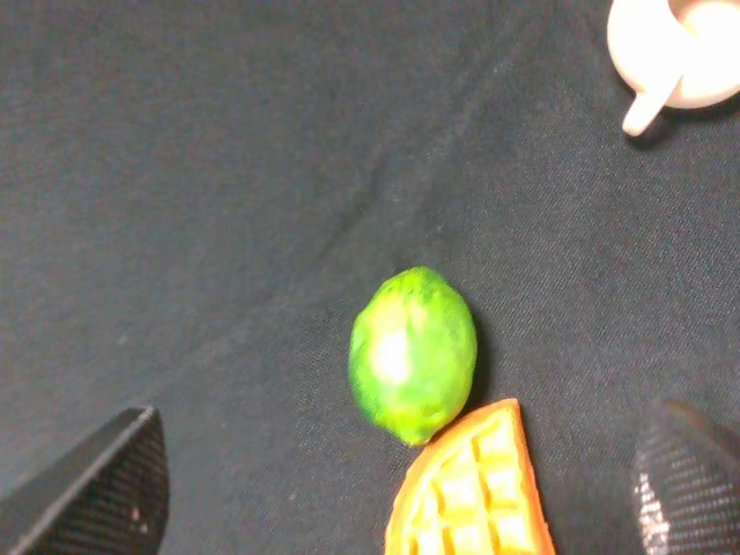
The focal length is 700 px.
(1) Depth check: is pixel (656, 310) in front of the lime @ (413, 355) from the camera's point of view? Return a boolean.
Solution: false
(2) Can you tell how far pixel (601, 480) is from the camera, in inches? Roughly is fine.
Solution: approximately 15 inches
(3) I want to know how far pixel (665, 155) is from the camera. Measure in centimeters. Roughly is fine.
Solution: approximately 42 centimeters
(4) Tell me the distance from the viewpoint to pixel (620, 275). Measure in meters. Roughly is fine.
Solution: approximately 0.40 meters
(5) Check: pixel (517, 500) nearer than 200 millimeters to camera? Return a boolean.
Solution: false
